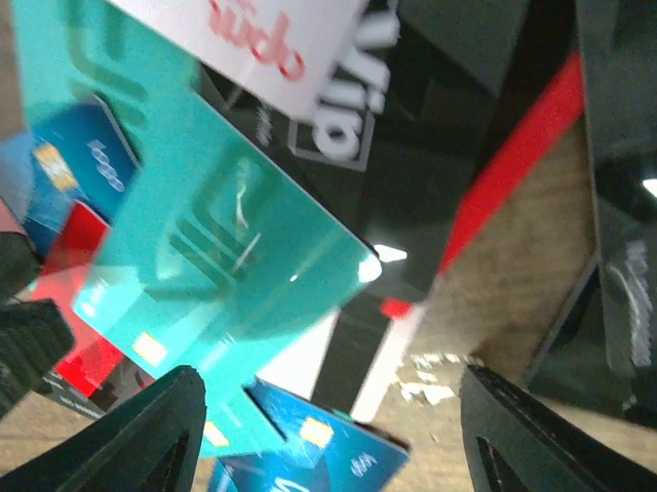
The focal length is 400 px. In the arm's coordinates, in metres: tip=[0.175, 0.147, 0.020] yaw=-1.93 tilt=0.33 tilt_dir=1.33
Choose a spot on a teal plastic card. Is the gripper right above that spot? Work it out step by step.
Teal plastic card: at (222, 260)
Spot straight below the gripper: (345, 360)
Gap right in the picture ≈ -0.031 m
Gap up in the picture ≈ 0.026 m
Picture right, in the arm's axes = (cos(yaw), sin(yaw)) = (cos(-1.93), sin(-1.93)) = (-0.352, -0.936)
Picture up, in the arm's axes = (-sin(yaw), cos(yaw)) = (0.936, -0.352)
Move = gap right · picture right + gap up · picture up = -0.031 · (-0.352, -0.936) + 0.026 · (0.936, -0.352) = (0.035, 0.020) m
Goal = tip + move = (0.175, 0.147) + (0.035, 0.020) = (0.210, 0.167) m
Length of the move = √(0.035² + 0.020²) = 0.040 m
Lined up (within 0.02 m)? 0.040 ≥ 0.02, so no
